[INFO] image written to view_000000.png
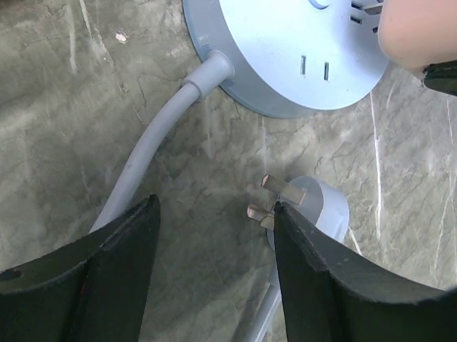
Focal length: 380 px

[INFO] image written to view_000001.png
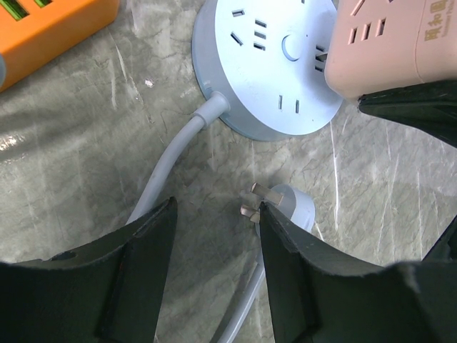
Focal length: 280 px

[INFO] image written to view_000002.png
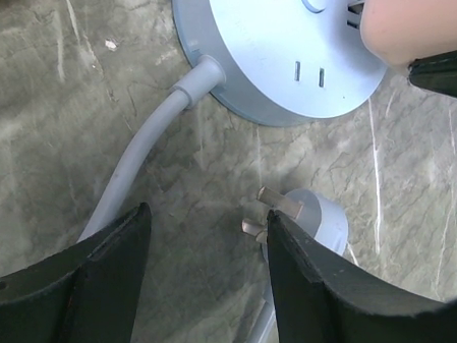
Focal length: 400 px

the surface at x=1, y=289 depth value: 0.073 meters
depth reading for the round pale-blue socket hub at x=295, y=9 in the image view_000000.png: 0.152 meters
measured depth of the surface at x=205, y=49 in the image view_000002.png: 0.149 meters
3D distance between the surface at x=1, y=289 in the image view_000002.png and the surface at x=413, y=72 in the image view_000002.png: 0.139 meters
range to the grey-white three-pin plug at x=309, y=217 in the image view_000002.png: 0.160 meters
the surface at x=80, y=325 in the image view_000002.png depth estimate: 0.083 meters
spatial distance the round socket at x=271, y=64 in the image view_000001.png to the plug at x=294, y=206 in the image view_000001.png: 0.078 meters
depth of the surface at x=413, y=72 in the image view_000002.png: 0.140 meters
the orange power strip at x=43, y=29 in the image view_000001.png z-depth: 0.099 meters
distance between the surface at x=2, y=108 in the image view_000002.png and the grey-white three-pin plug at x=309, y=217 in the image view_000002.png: 0.118 meters
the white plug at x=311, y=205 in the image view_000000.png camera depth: 0.160 meters
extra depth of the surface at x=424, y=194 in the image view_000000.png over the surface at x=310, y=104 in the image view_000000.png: 0.087 meters
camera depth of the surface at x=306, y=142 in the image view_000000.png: 0.194 meters
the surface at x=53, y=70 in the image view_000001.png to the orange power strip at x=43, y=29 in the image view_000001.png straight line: 0.030 meters
